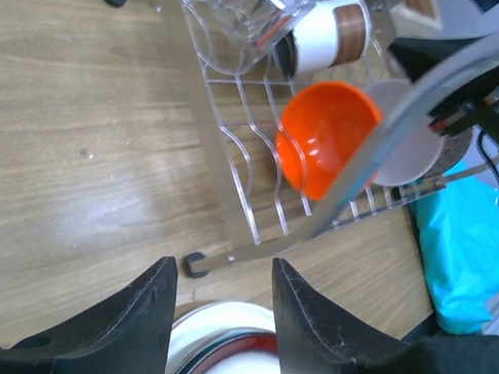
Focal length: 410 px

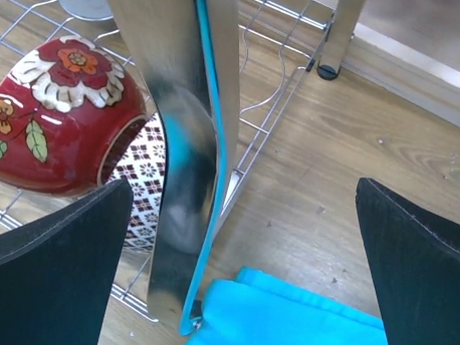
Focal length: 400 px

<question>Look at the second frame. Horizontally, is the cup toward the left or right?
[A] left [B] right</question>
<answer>A</answer>
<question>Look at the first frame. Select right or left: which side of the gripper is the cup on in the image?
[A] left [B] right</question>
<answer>B</answer>
